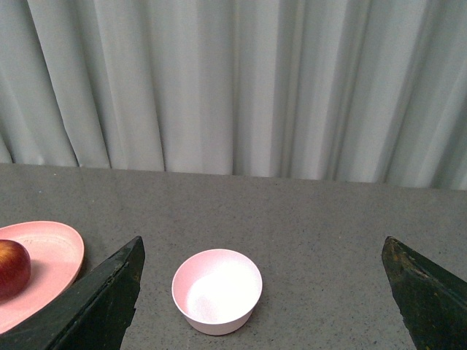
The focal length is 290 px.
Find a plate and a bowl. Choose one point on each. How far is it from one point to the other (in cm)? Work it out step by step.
Plate: pixel (50, 254), depth ≈ 47.7 cm
Bowl: pixel (217, 290), depth ≈ 42.3 cm
Offset across the image ≈ 28.1 cm
Depth offset = 47.7 - 42.3 = 5.4 cm
Distance = √(offset across the image² + depth offset²) = √(28.1² + 5.4²) = 28.6 cm
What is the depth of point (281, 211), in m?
0.589
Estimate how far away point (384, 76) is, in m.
0.589
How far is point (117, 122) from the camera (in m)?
0.655
